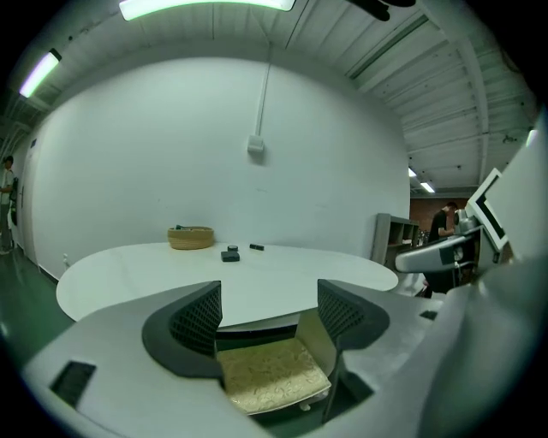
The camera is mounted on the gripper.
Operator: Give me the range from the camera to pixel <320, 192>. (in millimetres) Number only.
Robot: 833
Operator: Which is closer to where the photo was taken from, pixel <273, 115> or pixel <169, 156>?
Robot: pixel <169, 156>
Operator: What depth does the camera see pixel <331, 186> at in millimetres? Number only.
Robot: 854
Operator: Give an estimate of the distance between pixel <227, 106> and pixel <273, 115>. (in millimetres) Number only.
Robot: 305
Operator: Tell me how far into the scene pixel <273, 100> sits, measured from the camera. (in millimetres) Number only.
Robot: 716
